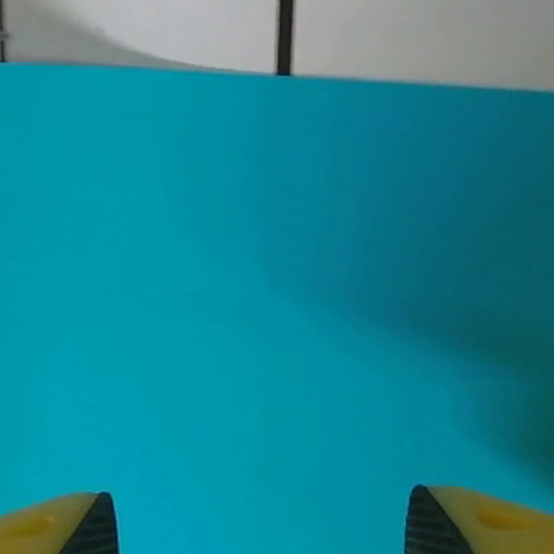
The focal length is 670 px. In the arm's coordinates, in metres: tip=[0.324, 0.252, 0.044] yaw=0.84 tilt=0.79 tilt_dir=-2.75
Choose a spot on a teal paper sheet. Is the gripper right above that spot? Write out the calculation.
Teal paper sheet: pixel (245, 305)
Spot straight below the gripper: (385, 451)
Error right in the image ≈ -0.030 m
Error up in the image ≈ 0.024 m
Image right, in the arm's axes = (cos(yaw), sin(yaw)) = (cos(0.84), sin(0.84)) = (0.667, 0.745)
Image up, in the arm's axes = (-sin(yaw), cos(yaw)) = (-0.745, 0.667)
Move = error right × image right + error up × image up = -0.030 × (0.667, 0.745) + 0.024 × (-0.745, 0.667) = (-0.038, -0.006) m
Goal = tip + move = (0.324, 0.252) + (-0.038, -0.006) = (0.286, 0.246) m
Distance to move = √((-0.038)² + (-0.006)²) = 0.038 m
Lined up (within 0.02 m)? 0.038 ≥ 0.02, so no
